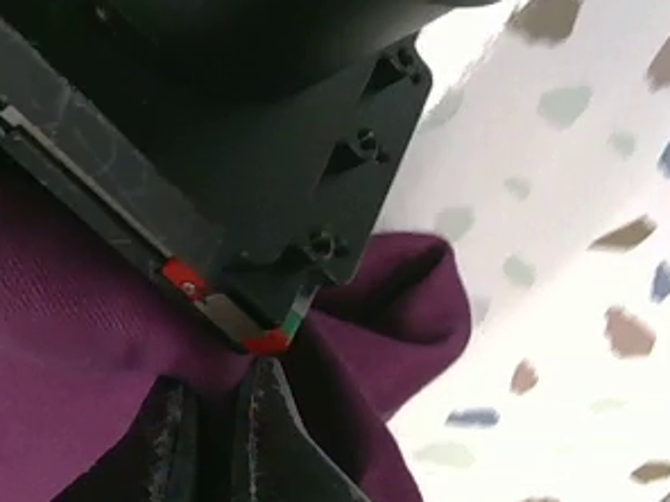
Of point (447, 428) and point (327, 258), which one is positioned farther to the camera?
point (447, 428)

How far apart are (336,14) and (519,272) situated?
7.02 inches

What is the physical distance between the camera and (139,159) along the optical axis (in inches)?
4.06

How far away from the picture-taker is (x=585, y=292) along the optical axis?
0.268 m

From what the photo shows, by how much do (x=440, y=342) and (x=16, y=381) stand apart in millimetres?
107

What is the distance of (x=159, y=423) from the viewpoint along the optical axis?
10.9 centimetres

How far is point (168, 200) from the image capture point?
0.107 m

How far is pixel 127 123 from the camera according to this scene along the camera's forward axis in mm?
102

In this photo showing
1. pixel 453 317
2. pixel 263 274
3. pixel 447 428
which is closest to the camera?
pixel 263 274

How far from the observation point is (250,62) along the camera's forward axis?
0.344 feet

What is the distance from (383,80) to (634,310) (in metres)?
0.158

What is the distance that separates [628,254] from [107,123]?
20.0 cm

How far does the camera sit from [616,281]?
268 millimetres

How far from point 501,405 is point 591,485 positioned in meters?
0.045

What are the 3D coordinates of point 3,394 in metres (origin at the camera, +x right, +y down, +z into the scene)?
(-0.061, 0.026, 0.160)

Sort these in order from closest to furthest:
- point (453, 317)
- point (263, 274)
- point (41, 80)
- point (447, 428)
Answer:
1. point (41, 80)
2. point (263, 274)
3. point (453, 317)
4. point (447, 428)

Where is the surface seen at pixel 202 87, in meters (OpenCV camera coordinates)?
(-0.017, -0.021, 0.110)

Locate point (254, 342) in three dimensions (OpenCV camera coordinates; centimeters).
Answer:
(-1.2, 1.3, 12.6)

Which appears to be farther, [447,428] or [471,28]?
[447,428]

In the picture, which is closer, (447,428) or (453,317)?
(453,317)

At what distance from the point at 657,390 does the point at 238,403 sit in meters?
0.201

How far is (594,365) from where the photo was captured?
27.8 cm

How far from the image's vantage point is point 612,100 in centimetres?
24.7
